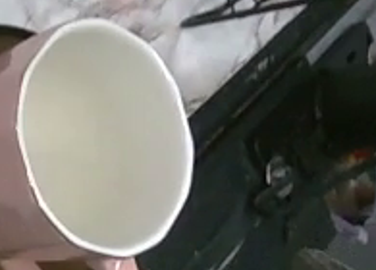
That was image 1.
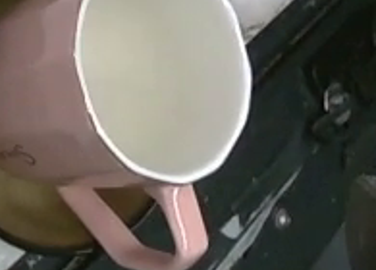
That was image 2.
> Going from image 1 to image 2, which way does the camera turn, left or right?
left
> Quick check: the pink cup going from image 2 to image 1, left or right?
left
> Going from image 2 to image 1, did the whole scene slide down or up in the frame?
down
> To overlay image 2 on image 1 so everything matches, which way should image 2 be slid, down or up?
down
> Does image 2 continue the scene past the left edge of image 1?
yes
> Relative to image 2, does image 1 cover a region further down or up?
up
